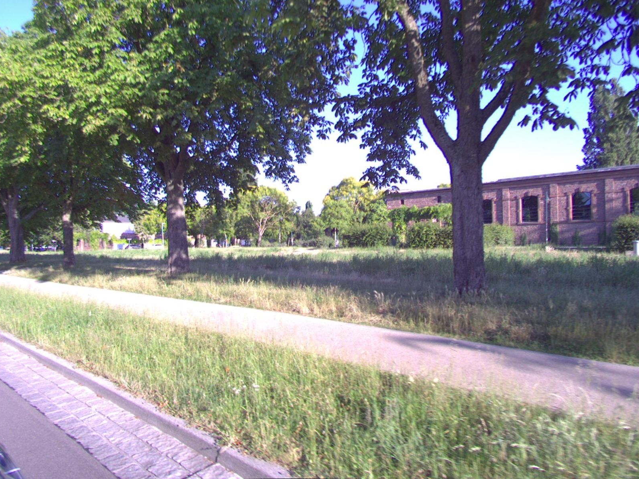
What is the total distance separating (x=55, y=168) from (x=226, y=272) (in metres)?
13.3

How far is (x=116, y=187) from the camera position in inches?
733

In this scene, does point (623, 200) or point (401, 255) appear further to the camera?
point (623, 200)

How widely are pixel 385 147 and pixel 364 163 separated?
103 cm

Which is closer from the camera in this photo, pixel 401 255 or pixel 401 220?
pixel 401 255

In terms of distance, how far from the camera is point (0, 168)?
18046 mm

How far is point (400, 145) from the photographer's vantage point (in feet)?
38.9

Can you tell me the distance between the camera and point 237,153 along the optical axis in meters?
14.3

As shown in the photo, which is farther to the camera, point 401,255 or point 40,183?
point 40,183

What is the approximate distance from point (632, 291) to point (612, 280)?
117 cm

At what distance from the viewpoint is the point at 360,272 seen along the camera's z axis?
10.2m

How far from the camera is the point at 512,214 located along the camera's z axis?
139ft

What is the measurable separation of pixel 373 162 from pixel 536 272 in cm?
452

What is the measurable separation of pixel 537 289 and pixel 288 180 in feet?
36.9

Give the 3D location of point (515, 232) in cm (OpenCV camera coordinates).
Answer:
(1996, -76, 4211)

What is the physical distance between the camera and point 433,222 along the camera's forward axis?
3228 centimetres

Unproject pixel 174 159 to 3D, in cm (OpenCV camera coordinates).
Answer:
(-498, -266, 1335)

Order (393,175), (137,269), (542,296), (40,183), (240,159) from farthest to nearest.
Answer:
1. (40,183)
2. (240,159)
3. (137,269)
4. (393,175)
5. (542,296)

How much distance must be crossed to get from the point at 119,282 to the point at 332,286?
22.0 ft

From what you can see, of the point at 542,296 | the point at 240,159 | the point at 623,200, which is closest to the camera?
the point at 542,296

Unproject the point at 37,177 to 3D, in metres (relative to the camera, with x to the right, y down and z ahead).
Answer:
(-14.12, -3.02, 19.12)

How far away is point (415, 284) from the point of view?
7669mm

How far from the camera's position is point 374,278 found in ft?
28.7
